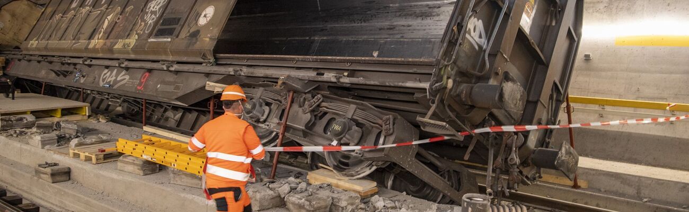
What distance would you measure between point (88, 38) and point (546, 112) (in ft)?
25.6

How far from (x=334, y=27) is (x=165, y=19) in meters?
2.55

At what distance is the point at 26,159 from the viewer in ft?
19.3

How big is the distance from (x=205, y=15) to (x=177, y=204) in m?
3.07

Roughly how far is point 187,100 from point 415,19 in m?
3.18

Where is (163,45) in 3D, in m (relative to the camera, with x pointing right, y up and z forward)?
(-2.57, 0.86, 6.73)

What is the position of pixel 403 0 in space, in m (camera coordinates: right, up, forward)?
(0.77, 1.38, 6.21)

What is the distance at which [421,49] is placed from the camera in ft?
18.6

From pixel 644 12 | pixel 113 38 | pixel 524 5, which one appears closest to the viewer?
pixel 524 5

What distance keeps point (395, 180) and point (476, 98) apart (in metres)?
1.58

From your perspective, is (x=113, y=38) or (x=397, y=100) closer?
(x=397, y=100)

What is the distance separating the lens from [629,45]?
22.4ft

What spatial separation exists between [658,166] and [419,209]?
458 cm

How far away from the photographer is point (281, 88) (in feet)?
15.2

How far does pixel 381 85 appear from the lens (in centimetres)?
414

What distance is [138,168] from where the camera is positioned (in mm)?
4648

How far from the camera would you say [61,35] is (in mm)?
9523

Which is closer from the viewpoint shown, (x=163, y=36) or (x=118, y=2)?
(x=163, y=36)

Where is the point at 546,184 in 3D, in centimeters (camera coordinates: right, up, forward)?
(260, -101, 610)

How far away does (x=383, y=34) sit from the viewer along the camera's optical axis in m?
6.18

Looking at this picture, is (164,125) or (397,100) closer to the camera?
(397,100)

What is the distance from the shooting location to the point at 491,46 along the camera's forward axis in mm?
3896

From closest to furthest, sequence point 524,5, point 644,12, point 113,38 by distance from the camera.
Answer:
point 524,5, point 644,12, point 113,38
